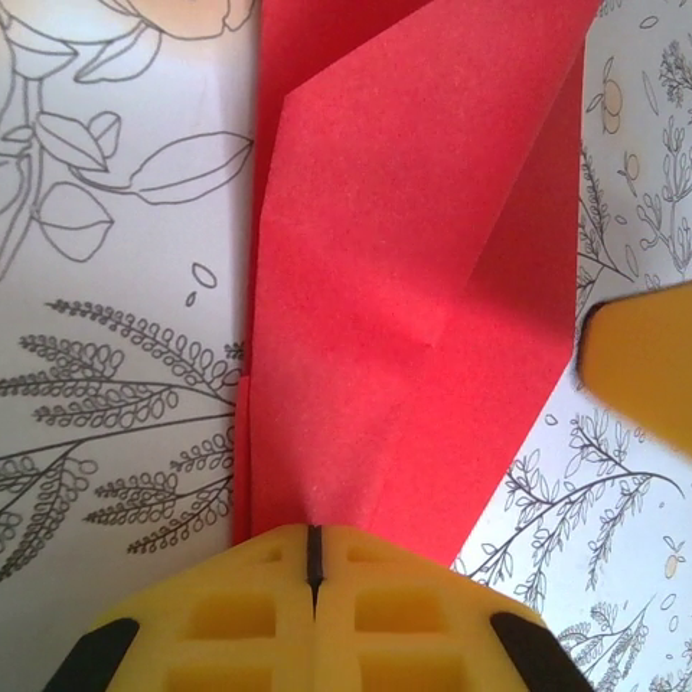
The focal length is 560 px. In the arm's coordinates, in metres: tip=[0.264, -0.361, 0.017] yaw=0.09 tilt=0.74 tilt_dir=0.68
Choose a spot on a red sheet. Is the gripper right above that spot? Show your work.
Red sheet: pixel (414, 260)
Spot straight below the gripper: (302, 545)
Gap right in the image ≈ 0.023 m
Gap up in the image ≈ 0.049 m
Image right, in the arm's axes = (cos(yaw), sin(yaw)) = (cos(0.09), sin(0.09)) = (0.996, 0.090)
Image up, in the arm's axes = (-sin(yaw), cos(yaw)) = (-0.090, 0.996)
Move = gap right × image right + gap up × image up = 0.023 × (0.996, 0.090) + 0.049 × (-0.090, 0.996) = (0.018, 0.051) m
Goal = tip + move = (0.264, -0.361) + (0.018, 0.051) = (0.282, -0.310) m
Distance to move = √(0.018² + 0.051²) = 0.054 m
Lined up (within 0.02 m)? 0.054 ≥ 0.02, so no
